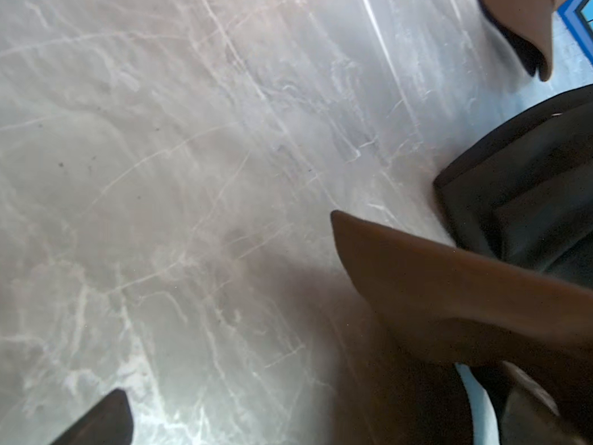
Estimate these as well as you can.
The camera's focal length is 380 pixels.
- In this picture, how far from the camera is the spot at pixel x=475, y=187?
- 246 millimeters
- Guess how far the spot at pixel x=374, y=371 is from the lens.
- 212 millimeters
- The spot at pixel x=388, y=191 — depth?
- 236 millimeters
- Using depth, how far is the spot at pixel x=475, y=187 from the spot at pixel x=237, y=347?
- 179 millimeters
